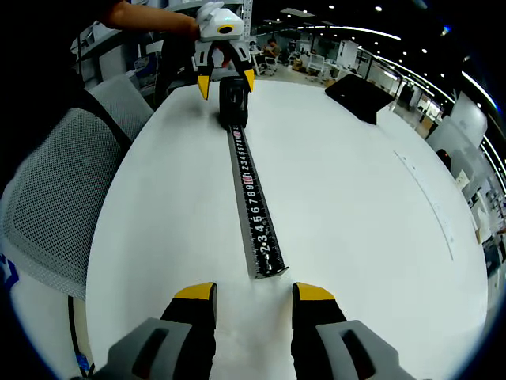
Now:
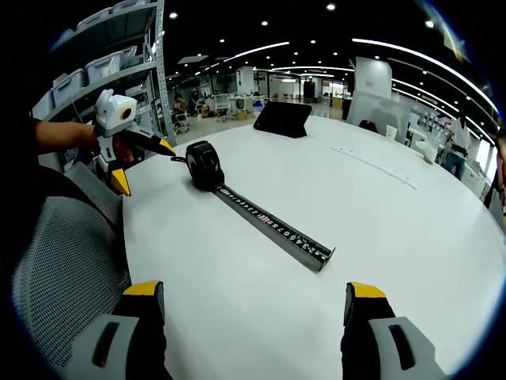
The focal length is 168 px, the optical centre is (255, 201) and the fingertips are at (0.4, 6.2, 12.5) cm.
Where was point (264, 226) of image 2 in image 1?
[240, 189]
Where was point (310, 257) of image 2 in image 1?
[254, 256]
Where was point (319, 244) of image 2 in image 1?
[278, 248]
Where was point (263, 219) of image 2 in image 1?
[246, 180]
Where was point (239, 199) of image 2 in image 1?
[244, 148]
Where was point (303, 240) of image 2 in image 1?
[266, 229]
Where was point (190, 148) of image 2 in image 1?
[223, 81]
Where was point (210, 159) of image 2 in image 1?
[234, 96]
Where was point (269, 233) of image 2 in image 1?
[240, 199]
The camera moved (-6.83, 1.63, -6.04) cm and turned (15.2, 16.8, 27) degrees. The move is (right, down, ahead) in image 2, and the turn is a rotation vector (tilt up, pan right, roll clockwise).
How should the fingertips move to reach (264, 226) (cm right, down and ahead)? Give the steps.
In image 1: (240, 189)
Lens distortion: small
With the camera's turn undone = (240, 189) rotated by (-15.2, -16.8, -27) degrees = (195, 255)
Parallax in x = 195 - 264 = -69 px
Pixels from centre = 195 - 255 = -60 px
Depth = (focal length × move right - pixels from centre × move ahead) / parallax = (168 × (-6.83) - (-60) × (-6.04)) / (-69) = (-1147.44 - 362.4) / (-69) = -1509.84 / (-69) = 21.9 cm
Right of the camera = (x - centre x) × depth / focal length = (264 - 255) × 21.9 / 168 = 1.2 cm
Down from the camera = (y - centre y) × depth / focal length = (226 - 201) × 21.9 / 168 = 3.3 cm
Offset = (right, down, depth) - fingertips = (1.2, 3.3, 21.9) - (0.4, 6.2, 12.5) = (0.8, -2.9, 9.4) cm
Between the fingers? no
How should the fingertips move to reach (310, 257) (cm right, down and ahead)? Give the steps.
In image 1: (254, 256)
Lens distortion: small
With the camera's turn undone = (254, 256) rotated by (-15.2, -16.8, -27) degrees = (243, 318)
Parallax in x = 243 - 310 = -67 px
Pixels from centre = 243 - 255 = -12 px
Depth = (focal length × move right - pixels from centre × move ahead) / parallax = (168 × (-6.83) - (-12) × (-6.04)) / (-67) = (-1147.44 - 72.48) / (-67) = -1219.92 / (-67) = 18.2 cm
Right of the camera ≈ 6.4 cm
Down from the camera ≈ 6.6 cm
Offset = (right, down, depth) - fingertips = (6.4, 6.6, 18.2) - (0.4, 6.2, 12.5) = (6.0, 0.4, 5.7) cm
Between the fingers? no
